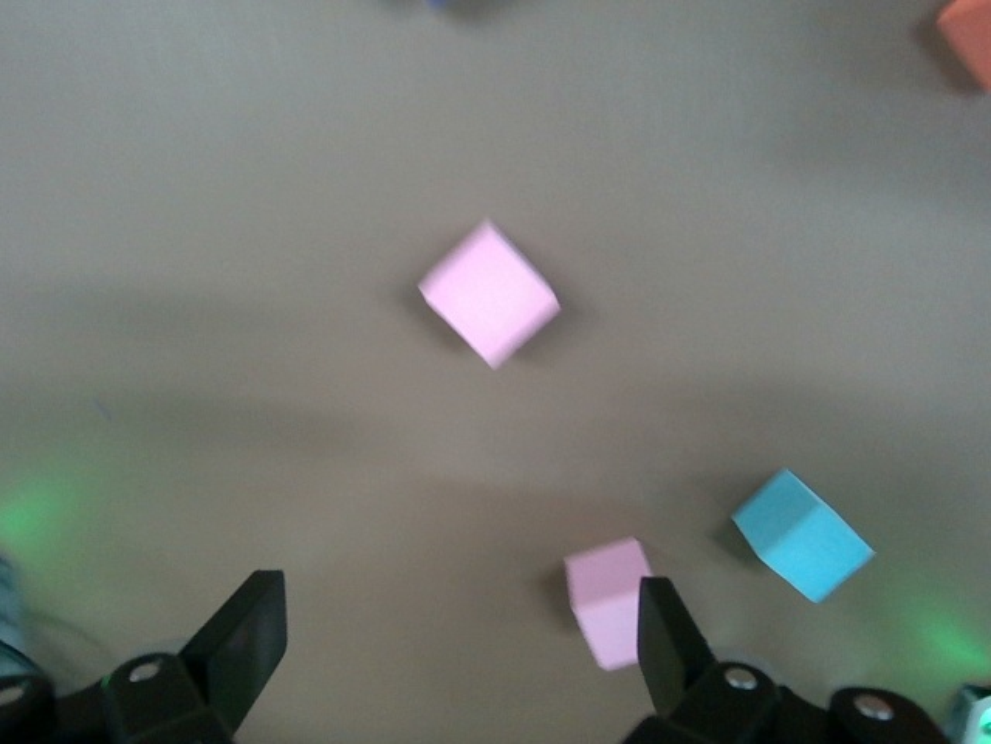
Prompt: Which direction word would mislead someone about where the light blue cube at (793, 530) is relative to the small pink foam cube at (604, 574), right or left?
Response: Left

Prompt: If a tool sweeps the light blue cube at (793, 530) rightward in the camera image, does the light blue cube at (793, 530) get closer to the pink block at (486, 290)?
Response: No

